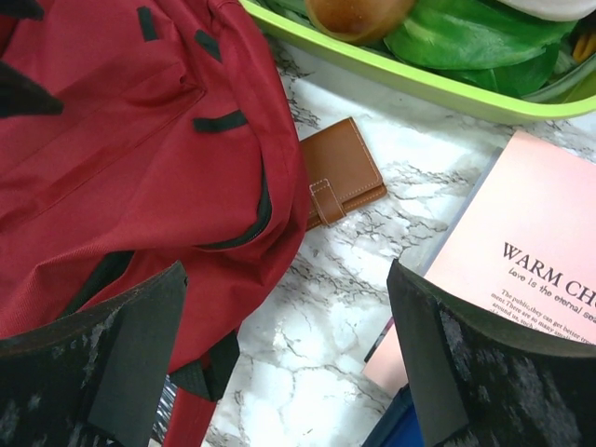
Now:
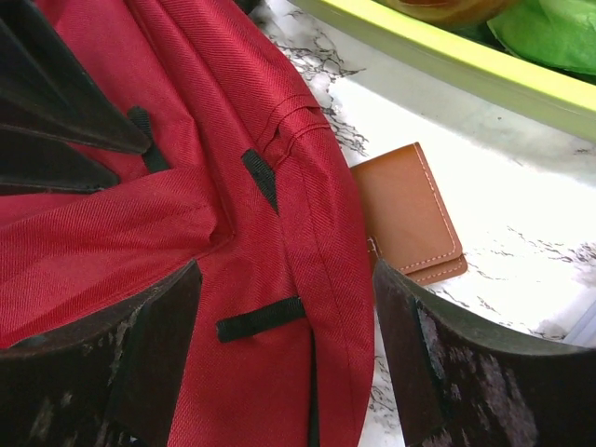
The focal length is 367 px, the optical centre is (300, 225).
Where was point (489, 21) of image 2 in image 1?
[384, 40]
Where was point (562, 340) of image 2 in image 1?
[446, 231]
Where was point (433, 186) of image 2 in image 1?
[362, 143]
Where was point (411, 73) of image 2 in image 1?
[344, 73]
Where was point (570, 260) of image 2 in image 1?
[447, 182]
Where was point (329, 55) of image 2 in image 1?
[289, 63]
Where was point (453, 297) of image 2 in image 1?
[381, 213]
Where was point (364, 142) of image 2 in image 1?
[317, 120]
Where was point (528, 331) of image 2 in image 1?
[427, 228]
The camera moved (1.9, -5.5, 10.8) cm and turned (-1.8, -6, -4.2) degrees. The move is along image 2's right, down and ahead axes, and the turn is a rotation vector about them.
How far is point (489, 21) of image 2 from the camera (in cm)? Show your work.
Match in image 1: (384, 40)
Lens distortion: small
Corrected for the turn = (384, 40) rotated by (1.8, 6, 4.2) degrees = (442, 27)
Shift in x = 442 - 489 = -47 px
Pixels from centre = 442 - 300 = 142 px
Depth = (focal length × move right - pixels from centre × move ahead) / shift = (367 × 1.9 - 142 × 10.8) / (-47) = (697.3 - 1533.6) / (-47) = -836.3 / (-47) = 17.8 cm
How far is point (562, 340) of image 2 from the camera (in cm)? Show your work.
Match in image 1: (446, 231)
Lens distortion: small
Corrected for the turn = (446, 231) rotated by (1.8, 6, 4.2) degrees = (492, 232)
Shift in y = 232 - 340 = -108 px
Pixels from centre = 232 - 225 = 7 px
Depth = (focal length × move down - pixels from centre × move ahead) / shift = (367 × (-5.5) - 7 × 10.8) / (-108) = (-2018.5 - 75.6) / (-108) = -2094.1 / (-108) = 19.4 cm
